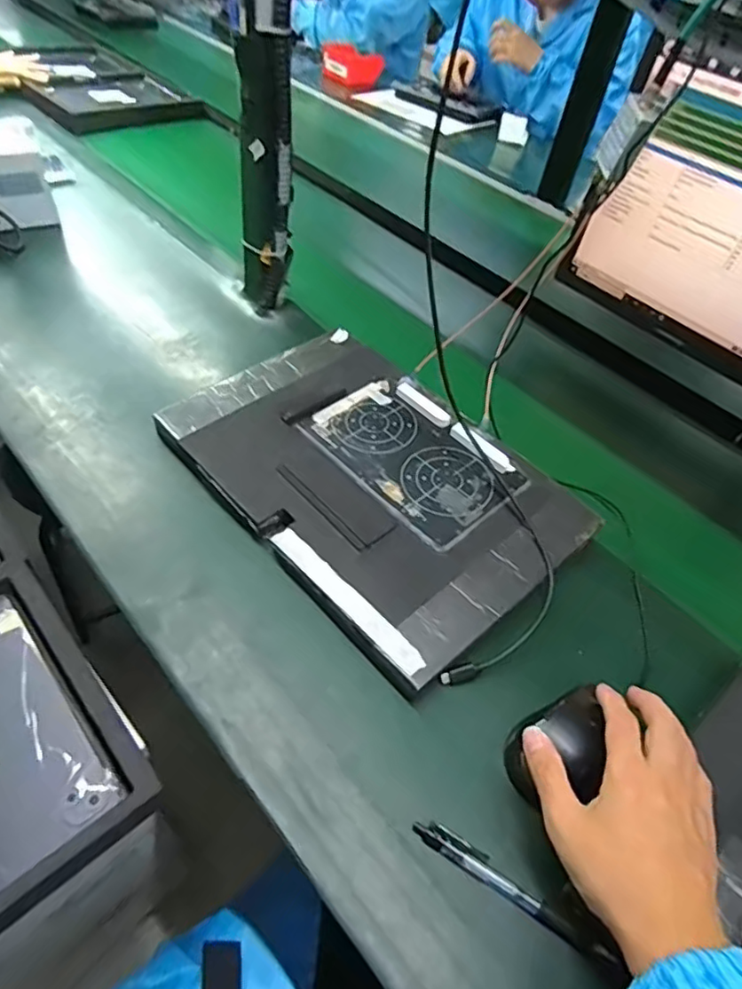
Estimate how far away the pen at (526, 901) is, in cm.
39.0
